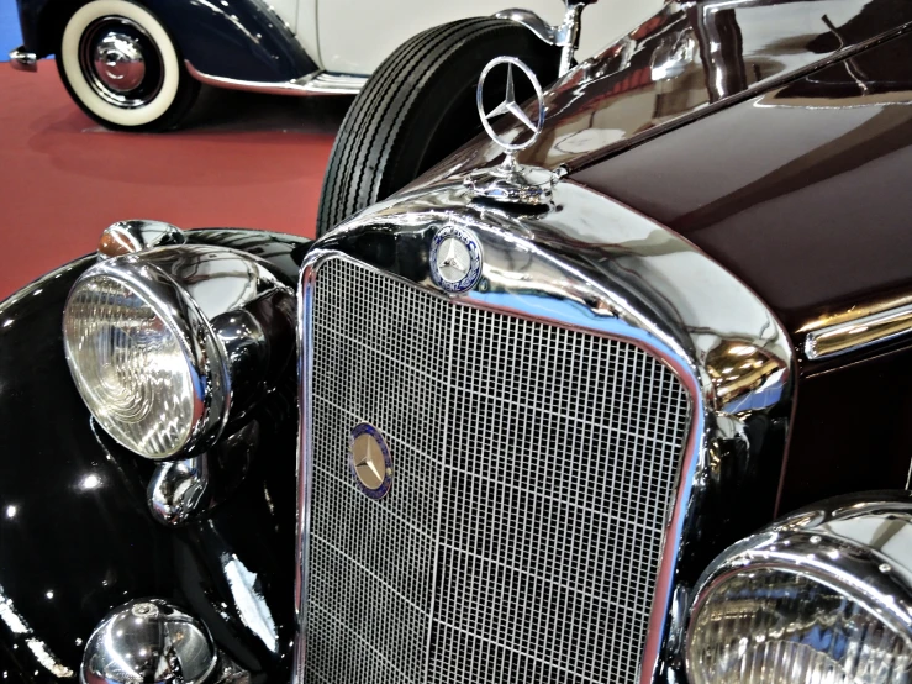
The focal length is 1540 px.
- viewer distance to the headlight glass lens at [128, 367]: 5 ft
- est. distance the spare tire at [421, 109] to the blue and silver mercedes logo badge at [370, 461]: 2 ft
- the headlight chrome rim at [186, 338] depth estimate: 5 ft
